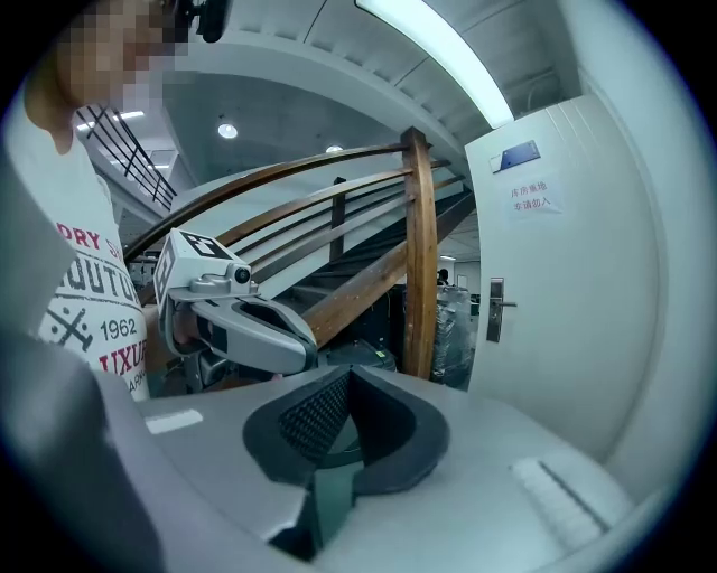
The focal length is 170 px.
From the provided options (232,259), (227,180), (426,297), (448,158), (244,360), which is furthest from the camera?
(227,180)

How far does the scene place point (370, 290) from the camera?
103.1 centimetres

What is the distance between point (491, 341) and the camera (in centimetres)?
77.3

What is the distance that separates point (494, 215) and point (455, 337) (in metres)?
1.20

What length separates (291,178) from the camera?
7.047ft

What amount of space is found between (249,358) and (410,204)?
1304 mm

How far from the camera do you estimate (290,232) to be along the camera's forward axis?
2097 millimetres

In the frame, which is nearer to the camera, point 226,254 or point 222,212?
point 226,254

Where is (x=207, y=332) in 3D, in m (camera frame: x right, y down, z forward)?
(-0.125, 0.041, 0.112)

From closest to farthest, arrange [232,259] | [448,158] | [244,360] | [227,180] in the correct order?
1. [244,360]
2. [232,259]
3. [448,158]
4. [227,180]

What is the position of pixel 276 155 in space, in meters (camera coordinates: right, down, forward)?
(-1.076, -1.728, 1.817)

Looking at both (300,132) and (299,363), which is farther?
(300,132)

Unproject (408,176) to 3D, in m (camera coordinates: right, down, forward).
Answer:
(0.393, -0.820, 1.133)

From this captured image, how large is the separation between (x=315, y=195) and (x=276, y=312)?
2.395ft

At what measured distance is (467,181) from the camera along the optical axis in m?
1.76

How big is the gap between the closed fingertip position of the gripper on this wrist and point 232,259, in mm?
176

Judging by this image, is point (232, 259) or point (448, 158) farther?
point (448, 158)

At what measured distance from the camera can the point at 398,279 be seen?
1.15m

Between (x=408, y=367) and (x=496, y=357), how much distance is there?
59.7cm

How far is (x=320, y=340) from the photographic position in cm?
87.3

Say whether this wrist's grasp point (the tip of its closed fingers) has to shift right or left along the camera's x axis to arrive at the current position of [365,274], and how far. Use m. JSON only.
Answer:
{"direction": "right", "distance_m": 0.062}

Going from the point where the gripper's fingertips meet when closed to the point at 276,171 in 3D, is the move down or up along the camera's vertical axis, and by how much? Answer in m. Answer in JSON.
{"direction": "up", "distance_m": 0.541}

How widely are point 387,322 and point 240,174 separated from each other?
2633 millimetres

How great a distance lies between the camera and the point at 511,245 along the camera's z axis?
0.69m

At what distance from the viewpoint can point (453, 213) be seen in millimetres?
1572

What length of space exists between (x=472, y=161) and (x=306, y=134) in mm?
1924

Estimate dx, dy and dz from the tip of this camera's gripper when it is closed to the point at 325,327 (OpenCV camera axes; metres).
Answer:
(-0.161, 0.181, 0.780)
